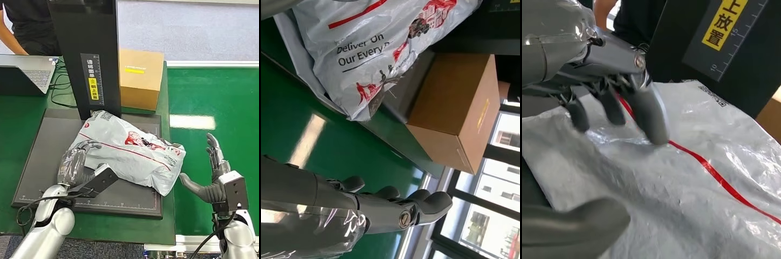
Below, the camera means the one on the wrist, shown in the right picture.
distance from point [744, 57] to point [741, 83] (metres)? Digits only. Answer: 0.025
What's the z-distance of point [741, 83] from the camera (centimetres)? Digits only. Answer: 24.8
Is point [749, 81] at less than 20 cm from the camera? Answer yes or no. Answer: No
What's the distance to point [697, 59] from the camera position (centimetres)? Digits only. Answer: 26.4
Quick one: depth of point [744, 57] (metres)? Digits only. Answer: 0.241
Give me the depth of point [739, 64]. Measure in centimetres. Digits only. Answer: 24.4
